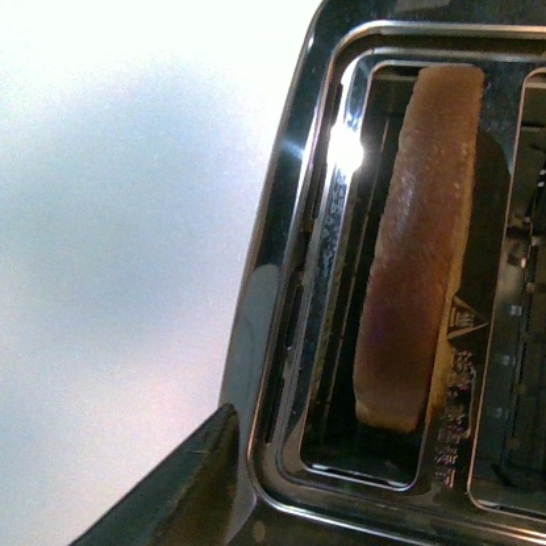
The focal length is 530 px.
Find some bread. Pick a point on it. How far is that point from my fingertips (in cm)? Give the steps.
Where the fingertips would meet: at (392, 426), depth: about 10.0 cm
Bread: at (422, 233), depth: about 14.1 cm
Ahead = object depth - fingertip depth = 14.1 - 10.0 = 4.1 cm
Right of the fingertips: about 1.1 cm
Down from the fingertips: about -4.3 cm
Distance = sqrt(ahead^2 + right^2 + down^2) = sqrt(4.1^2 + 1.1^2 + (-4.3)^2) = 6.0 cm
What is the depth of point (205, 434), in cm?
8.8
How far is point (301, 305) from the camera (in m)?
0.192
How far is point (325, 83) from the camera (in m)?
0.201
